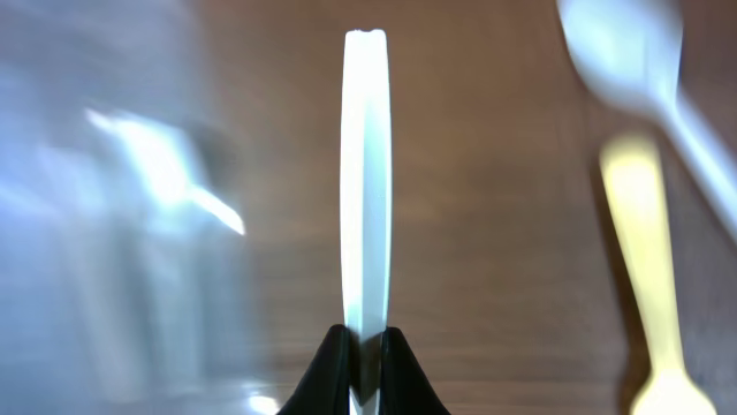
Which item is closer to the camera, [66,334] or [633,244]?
[633,244]

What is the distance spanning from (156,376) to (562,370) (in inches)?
9.78

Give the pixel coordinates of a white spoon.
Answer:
(367, 173)

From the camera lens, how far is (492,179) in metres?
0.184

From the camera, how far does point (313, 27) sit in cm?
19.6

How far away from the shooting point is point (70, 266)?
0.831 feet

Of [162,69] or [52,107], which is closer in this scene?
[162,69]

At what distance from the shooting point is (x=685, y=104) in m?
0.162

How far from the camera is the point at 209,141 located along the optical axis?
0.218m

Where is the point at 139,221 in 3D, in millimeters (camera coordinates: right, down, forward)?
(-142, 10, 235)

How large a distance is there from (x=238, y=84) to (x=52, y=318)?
8.60 inches

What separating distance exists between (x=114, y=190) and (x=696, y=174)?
1.035 feet

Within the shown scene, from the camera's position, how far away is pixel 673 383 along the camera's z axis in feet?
0.573

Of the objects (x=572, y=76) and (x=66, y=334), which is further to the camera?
(x=66, y=334)

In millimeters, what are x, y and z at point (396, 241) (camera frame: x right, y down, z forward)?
(17, 19, 198)

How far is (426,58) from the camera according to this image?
185mm

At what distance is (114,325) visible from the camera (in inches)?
9.86

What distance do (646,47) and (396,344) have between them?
0.573 feet
